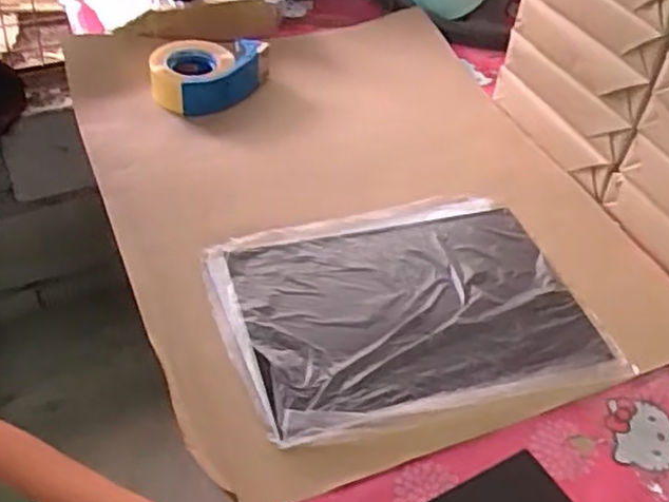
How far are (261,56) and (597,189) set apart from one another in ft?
1.675

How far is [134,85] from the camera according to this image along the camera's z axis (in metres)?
1.029

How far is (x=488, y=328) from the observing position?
801 millimetres

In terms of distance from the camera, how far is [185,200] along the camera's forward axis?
92.1 centimetres

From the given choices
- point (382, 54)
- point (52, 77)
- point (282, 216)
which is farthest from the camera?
point (52, 77)

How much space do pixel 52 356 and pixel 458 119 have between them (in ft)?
2.948

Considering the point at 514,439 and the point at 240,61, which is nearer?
the point at 514,439

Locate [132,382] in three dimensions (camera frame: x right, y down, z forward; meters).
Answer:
(-0.372, 0.242, 1.354)

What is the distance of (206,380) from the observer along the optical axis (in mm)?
722

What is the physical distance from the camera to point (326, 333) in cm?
77.4

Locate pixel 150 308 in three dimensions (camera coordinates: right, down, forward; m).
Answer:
(-0.198, 0.062, 0.788)

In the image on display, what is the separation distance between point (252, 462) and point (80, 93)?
603 millimetres

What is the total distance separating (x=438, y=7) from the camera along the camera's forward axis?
1259 mm

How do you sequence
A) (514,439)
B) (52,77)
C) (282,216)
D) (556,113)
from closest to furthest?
(514,439)
(282,216)
(556,113)
(52,77)

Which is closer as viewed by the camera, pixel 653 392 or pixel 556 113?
pixel 653 392

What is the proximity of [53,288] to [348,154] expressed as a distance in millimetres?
810

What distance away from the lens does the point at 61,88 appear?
52.33 inches

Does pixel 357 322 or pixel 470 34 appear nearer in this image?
pixel 357 322

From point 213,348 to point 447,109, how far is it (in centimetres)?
55.5

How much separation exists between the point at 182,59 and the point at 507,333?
586mm

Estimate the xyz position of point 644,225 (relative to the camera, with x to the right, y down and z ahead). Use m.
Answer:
(0.395, -0.033, 0.932)

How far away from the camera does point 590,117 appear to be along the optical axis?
3.171 feet

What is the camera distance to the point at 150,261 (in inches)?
32.93
